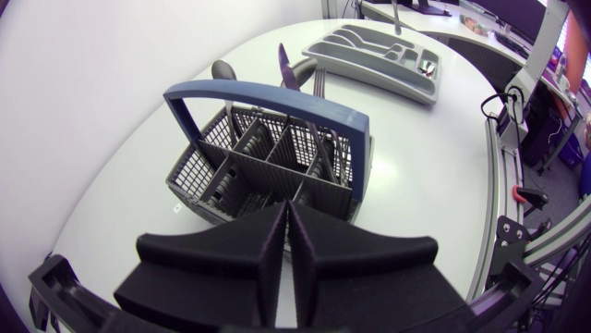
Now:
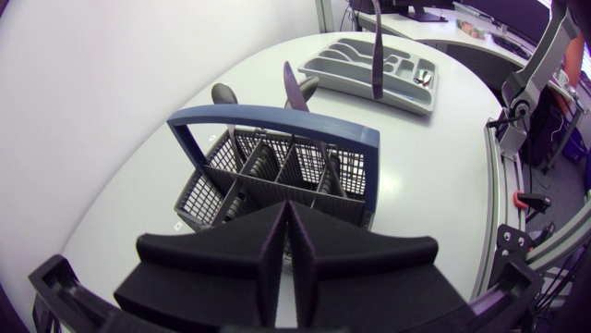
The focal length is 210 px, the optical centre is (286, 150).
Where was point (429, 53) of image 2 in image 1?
[432, 44]
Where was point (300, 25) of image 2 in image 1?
[303, 10]
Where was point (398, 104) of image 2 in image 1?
[403, 92]
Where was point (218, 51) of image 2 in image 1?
[220, 32]
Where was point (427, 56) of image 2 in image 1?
[430, 48]
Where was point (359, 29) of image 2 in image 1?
[362, 17]
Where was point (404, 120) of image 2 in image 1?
[408, 108]
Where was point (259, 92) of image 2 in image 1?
[262, 74]
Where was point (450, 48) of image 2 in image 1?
[452, 42]
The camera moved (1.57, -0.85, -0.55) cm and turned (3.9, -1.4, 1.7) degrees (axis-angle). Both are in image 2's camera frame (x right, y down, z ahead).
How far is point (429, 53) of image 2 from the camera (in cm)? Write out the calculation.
In image 1: (432, 44)
Lens distortion: too large to triangulate
Depth by eye ≈ 61.3 cm
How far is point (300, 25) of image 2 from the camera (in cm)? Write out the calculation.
In image 1: (303, 10)
Lens distortion: too large to triangulate
Depth by eye ≈ 108.1 cm
